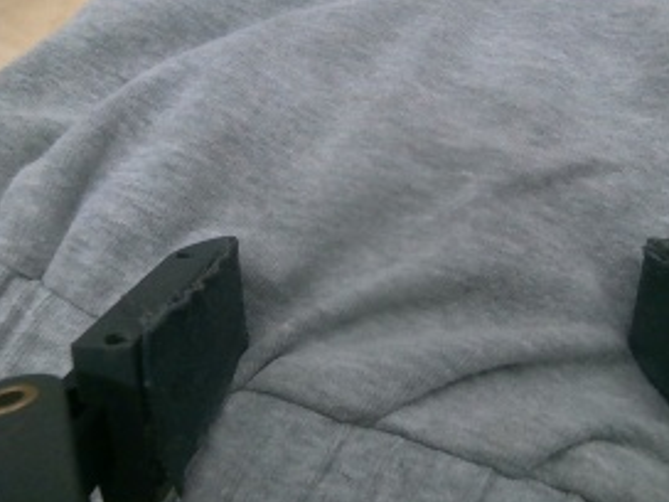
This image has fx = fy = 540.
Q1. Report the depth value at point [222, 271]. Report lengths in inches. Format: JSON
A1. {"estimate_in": 3.4}

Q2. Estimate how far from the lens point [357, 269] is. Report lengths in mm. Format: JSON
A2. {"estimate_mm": 98}

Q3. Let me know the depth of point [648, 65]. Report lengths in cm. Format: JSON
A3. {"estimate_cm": 11.9}

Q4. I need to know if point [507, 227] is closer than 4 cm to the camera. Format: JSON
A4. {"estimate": false}

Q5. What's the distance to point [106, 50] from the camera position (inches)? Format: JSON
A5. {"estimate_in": 6.2}

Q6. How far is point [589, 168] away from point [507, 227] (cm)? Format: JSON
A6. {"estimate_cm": 2.2}

